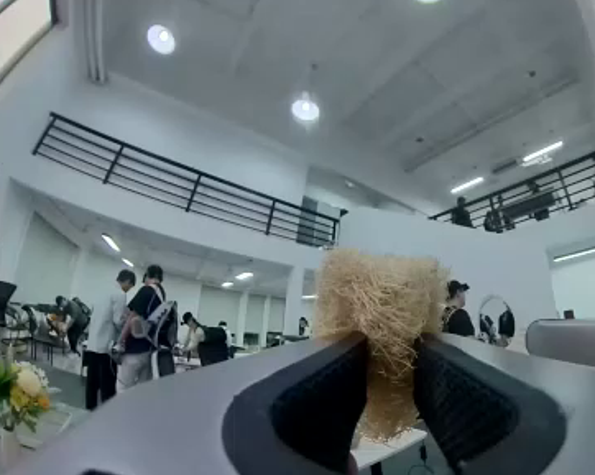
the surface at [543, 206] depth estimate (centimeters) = 288
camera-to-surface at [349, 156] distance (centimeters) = 634
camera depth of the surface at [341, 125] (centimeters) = 623
